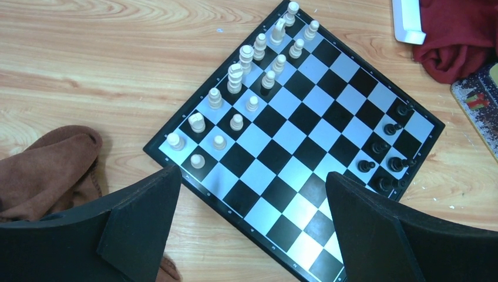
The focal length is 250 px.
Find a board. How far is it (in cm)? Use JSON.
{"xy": [312, 130], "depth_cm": 31.9}
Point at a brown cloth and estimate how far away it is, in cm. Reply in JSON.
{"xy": [49, 184], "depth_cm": 26.1}
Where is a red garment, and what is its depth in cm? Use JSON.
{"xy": [458, 47], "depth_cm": 33.3}
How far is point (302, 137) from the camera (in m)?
0.32
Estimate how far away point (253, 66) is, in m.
0.33
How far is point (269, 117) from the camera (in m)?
0.32
